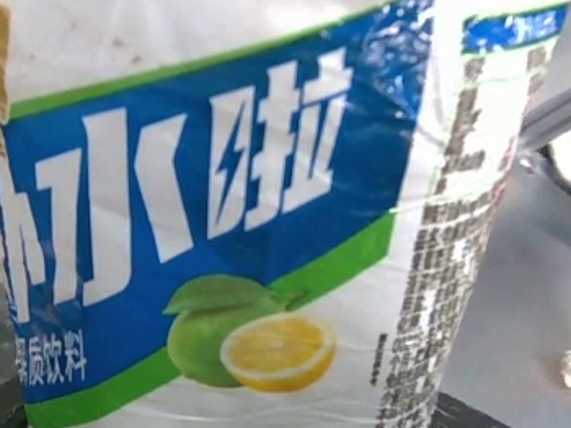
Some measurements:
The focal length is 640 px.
How far away does pixel (506, 338) sit from the point where this was shot in centimeters?
Answer: The depth is 65.7 cm.
How far away does pixel (232, 299) sit from the point where this was shot in centimeters?
Answer: The depth is 6.5 cm.
How far away does pixel (274, 378) sit from the point where this was shot in centimeters?
Answer: The depth is 7.0 cm.
How far away does pixel (2, 397) sit from the point where this was shot in centimeters?
Answer: The depth is 9.6 cm.
How far away does pixel (115, 348) sit from the point where this was shot in centimeters?
Answer: The depth is 6.8 cm.
How far away does pixel (170, 280) sit from the point where this was shot in centimeters?
Answer: The depth is 6.4 cm.
What's the depth of pixel (224, 218) in this frame in centimeters?
Answer: Maybe 6.1 cm.
